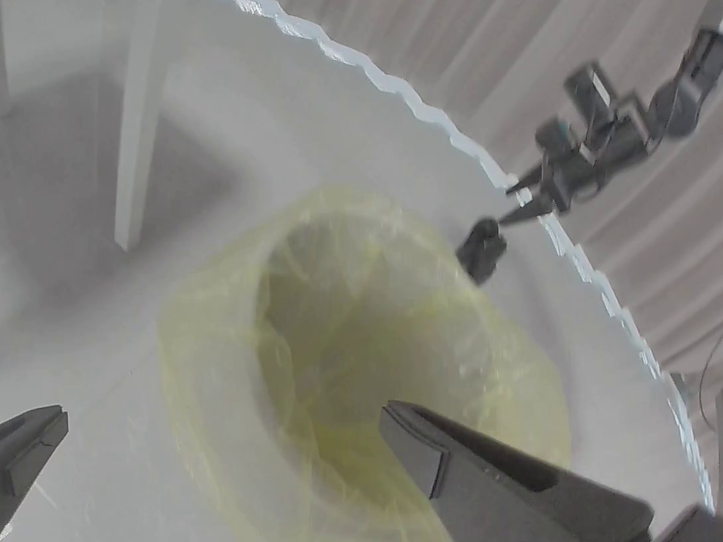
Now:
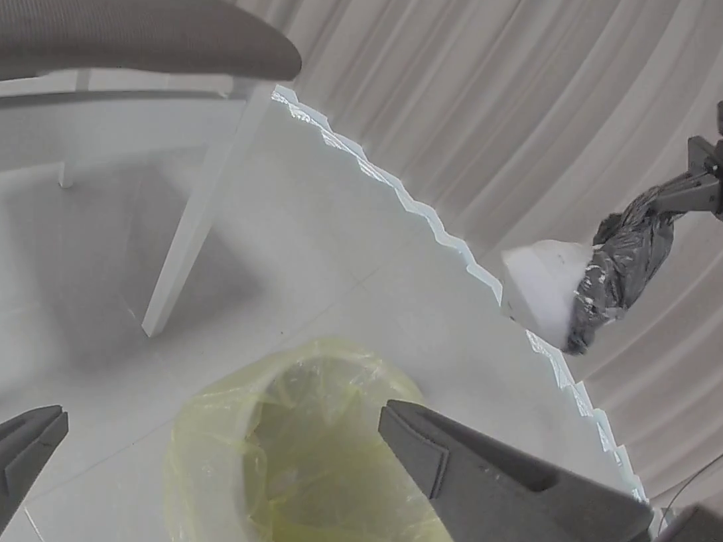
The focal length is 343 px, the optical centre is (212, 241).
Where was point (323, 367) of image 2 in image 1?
[335, 221]
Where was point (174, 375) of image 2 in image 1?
[162, 286]
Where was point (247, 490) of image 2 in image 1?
[273, 393]
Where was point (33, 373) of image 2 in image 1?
[4, 320]
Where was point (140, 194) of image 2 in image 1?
[88, 106]
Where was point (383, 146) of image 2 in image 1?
[345, 23]
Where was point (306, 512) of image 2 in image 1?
[338, 408]
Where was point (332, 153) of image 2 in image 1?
[291, 41]
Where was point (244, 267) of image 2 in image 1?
[217, 159]
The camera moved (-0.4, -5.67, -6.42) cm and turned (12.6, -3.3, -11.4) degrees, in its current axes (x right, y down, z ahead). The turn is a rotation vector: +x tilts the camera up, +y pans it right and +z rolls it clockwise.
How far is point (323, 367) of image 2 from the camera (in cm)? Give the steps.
In image 1: (335, 221)
Lens distortion: too large to triangulate
Depth by eye ≈ 30.2 cm
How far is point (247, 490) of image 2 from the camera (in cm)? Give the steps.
In image 1: (273, 393)
Lens distortion: too large to triangulate
Depth by eye ≈ 20.5 cm
